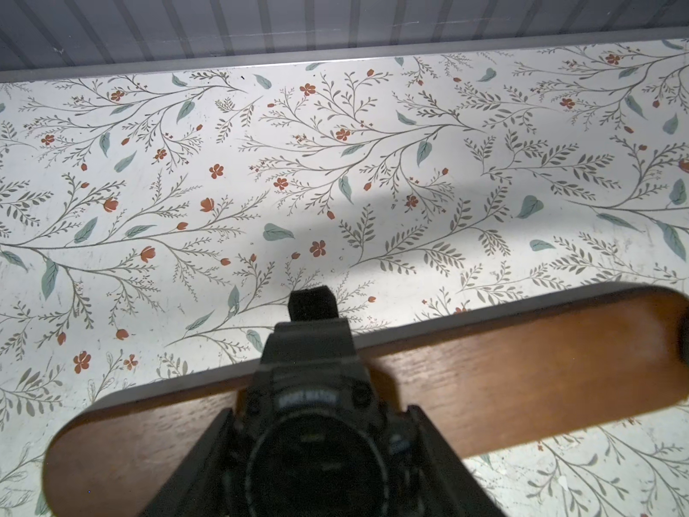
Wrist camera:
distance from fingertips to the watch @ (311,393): 3.0 cm
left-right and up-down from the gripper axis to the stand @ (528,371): 7.4 cm right, 1.0 cm up
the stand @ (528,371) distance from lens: 10.0 cm
